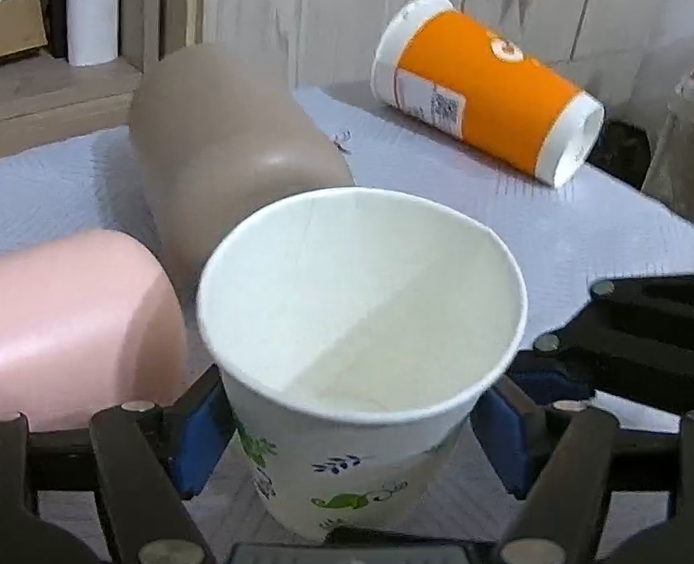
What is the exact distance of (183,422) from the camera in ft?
0.355

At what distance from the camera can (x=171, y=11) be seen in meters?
0.570

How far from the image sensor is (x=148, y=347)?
0.557 ft

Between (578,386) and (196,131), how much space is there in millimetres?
151

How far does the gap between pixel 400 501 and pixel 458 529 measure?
0.053 meters

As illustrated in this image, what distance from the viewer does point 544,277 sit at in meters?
0.286

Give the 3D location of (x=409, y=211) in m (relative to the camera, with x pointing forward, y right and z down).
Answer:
(0.145, 0.015, -0.017)

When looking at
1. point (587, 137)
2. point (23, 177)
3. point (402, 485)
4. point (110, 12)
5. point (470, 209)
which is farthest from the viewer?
point (110, 12)

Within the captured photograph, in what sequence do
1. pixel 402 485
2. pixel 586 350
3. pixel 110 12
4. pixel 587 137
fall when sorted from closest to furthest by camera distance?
pixel 402 485
pixel 586 350
pixel 587 137
pixel 110 12

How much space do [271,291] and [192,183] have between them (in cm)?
7.3

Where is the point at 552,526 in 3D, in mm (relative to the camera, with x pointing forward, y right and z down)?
(67, 25, 30)

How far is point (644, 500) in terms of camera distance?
184 millimetres

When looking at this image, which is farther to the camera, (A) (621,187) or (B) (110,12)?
(B) (110,12)

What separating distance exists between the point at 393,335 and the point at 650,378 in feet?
0.230

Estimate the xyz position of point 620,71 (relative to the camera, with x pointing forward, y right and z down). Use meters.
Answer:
(1.213, 0.610, -0.458)

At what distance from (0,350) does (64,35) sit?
59.8cm

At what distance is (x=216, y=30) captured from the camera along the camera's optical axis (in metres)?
0.564

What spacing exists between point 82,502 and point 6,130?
1.580 ft

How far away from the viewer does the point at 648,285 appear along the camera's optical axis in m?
0.170

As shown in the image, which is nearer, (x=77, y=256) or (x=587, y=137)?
(x=77, y=256)

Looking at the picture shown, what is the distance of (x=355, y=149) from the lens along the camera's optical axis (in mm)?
360

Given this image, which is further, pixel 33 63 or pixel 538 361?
pixel 33 63

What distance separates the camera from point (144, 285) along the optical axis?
17.0 centimetres
